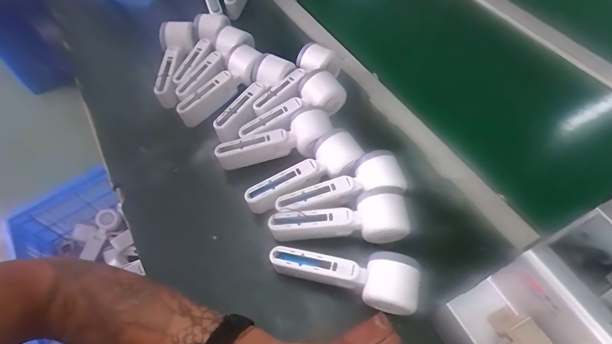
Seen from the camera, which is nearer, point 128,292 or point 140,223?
point 128,292

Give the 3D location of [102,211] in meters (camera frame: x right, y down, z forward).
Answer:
(-0.515, 0.100, 0.897)

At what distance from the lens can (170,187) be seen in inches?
19.64

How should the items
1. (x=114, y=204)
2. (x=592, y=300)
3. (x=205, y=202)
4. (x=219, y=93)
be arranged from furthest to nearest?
(x=114, y=204) → (x=219, y=93) → (x=205, y=202) → (x=592, y=300)

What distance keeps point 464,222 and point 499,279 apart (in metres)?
0.125

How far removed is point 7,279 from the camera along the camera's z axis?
0.316 metres

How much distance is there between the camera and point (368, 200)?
1.396 feet

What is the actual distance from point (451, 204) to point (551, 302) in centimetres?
19.2

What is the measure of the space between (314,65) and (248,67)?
0.100 meters

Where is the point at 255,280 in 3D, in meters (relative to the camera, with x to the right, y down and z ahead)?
(-0.061, 0.133, 0.434)

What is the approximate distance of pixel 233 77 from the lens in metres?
0.547

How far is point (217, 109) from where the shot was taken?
555 mm

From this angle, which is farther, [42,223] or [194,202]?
[42,223]

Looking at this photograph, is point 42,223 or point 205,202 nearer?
point 205,202

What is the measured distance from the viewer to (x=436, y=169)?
1.601ft

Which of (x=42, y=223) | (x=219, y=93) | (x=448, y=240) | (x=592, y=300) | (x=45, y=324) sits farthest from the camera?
(x=42, y=223)

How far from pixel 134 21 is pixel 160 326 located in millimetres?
502

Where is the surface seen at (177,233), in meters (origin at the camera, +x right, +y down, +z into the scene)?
(-0.167, 0.080, 0.463)

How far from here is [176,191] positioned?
0.494m

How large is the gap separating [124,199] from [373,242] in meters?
0.339

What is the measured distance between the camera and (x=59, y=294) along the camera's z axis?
33.0 centimetres

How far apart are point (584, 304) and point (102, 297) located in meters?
0.403

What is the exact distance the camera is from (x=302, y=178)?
458mm
